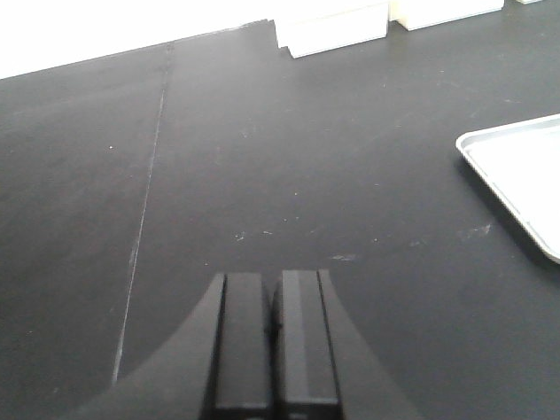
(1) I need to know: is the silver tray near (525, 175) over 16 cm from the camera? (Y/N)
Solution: Y
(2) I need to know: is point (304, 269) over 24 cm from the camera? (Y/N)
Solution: Y
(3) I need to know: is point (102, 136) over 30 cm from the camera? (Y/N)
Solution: Y
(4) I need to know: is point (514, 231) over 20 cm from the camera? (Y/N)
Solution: Y
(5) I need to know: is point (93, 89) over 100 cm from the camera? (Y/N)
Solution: N
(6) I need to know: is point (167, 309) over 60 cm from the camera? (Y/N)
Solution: N
